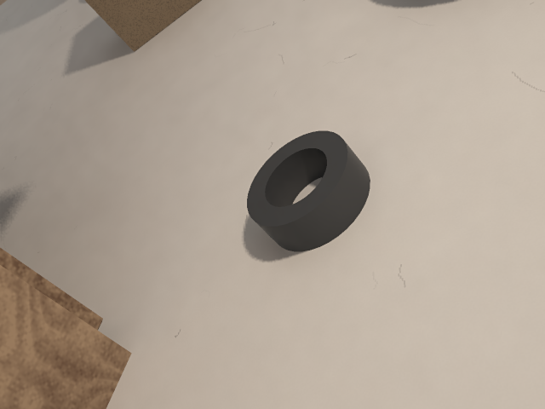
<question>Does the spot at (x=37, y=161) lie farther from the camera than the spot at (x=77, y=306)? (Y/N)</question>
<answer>Y</answer>
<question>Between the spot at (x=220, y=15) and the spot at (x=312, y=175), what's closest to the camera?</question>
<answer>The spot at (x=312, y=175)</answer>
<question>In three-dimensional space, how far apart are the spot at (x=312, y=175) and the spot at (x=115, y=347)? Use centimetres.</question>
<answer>11.9 cm</answer>
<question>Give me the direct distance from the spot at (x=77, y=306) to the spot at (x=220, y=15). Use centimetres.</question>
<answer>27.6 cm</answer>
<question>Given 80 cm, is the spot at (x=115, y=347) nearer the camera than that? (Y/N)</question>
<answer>Y</answer>
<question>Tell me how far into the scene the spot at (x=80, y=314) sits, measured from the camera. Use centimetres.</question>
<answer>31.4 cm</answer>
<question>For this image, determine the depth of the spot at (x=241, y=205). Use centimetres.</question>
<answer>33.4 cm</answer>
